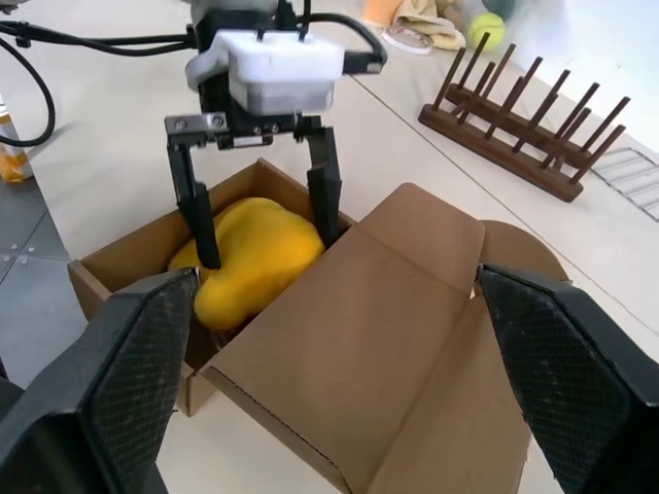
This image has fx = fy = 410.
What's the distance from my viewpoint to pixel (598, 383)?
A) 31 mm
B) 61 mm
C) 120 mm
B
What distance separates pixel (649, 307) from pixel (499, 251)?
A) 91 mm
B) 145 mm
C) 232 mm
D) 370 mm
C
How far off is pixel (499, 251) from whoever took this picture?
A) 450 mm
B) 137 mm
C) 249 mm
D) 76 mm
C
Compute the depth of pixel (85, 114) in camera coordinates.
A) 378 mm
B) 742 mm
A
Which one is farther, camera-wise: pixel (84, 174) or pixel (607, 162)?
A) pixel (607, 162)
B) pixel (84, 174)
A
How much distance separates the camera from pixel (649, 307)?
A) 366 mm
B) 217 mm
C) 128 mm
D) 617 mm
A
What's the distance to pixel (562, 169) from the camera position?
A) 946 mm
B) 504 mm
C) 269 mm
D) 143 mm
B
